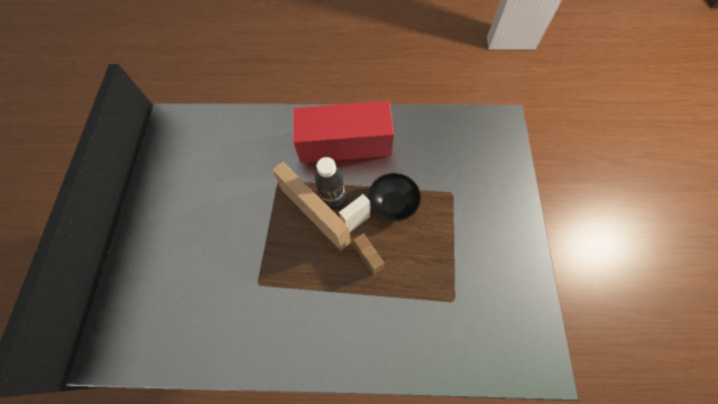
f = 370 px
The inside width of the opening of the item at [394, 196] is 9.6 cm.
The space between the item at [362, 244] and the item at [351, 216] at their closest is 2.7 cm.
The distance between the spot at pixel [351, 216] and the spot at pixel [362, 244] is 5.4 cm.
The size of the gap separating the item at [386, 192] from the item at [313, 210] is 6.5 cm.
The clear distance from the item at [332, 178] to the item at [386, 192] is 4.5 cm.
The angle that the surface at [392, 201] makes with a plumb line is 90 deg.
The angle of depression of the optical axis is 66 deg.
